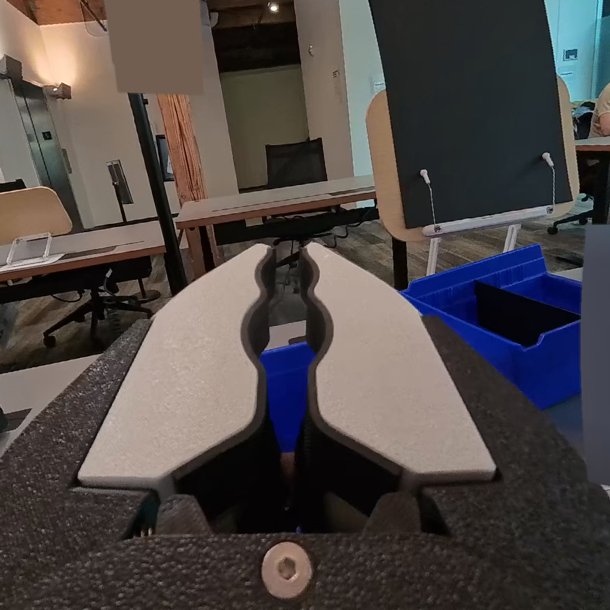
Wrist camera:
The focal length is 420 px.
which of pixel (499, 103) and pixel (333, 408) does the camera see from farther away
pixel (499, 103)

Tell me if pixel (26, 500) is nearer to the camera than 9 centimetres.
yep

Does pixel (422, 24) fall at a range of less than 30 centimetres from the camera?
nope

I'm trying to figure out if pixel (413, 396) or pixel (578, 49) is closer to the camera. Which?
pixel (413, 396)

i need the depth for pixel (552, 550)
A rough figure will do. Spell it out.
six centimetres

